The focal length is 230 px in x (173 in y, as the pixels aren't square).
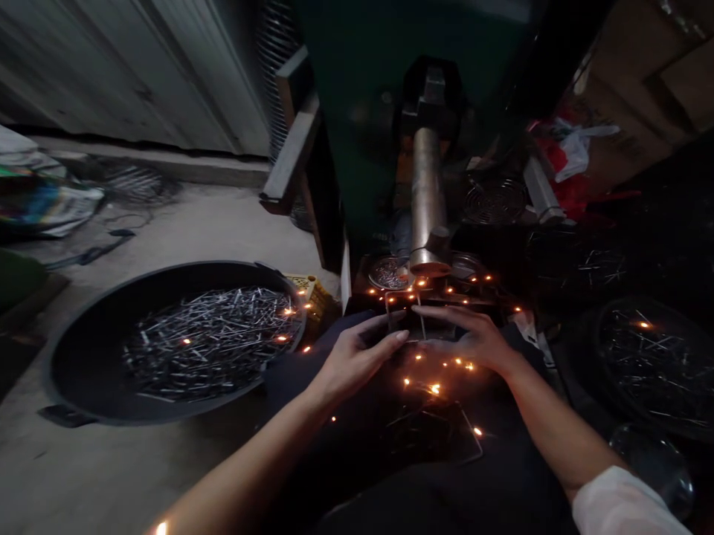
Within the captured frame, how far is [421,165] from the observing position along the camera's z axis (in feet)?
0.931

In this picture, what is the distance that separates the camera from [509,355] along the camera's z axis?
0.833 ft

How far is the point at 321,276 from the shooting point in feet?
3.796

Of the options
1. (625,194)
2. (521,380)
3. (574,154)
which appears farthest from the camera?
(625,194)

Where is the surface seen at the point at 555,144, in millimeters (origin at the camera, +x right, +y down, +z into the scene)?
(431, -369, 414)

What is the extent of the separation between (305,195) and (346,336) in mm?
515

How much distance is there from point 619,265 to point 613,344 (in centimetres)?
30.0

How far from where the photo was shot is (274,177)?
0.348 m

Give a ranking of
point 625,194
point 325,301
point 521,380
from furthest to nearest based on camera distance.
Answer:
1. point 325,301
2. point 625,194
3. point 521,380

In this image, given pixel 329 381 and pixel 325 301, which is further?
pixel 325 301

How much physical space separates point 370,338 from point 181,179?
152.0 centimetres

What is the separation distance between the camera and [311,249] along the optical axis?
1.196 meters

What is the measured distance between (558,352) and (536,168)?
0.633 m

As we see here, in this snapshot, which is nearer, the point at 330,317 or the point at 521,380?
the point at 521,380

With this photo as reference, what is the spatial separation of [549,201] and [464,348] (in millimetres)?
298

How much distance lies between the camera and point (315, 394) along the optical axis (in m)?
0.265

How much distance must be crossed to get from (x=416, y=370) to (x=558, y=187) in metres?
0.779

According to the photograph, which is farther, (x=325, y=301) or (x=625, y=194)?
(x=325, y=301)

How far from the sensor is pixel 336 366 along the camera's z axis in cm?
27.0

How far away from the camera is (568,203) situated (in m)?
0.591

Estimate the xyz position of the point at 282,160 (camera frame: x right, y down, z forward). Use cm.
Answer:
(-9.3, -19.1, 36.2)

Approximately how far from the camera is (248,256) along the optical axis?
1187 millimetres

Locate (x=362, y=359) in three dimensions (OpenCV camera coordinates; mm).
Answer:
(8, 133, 265)
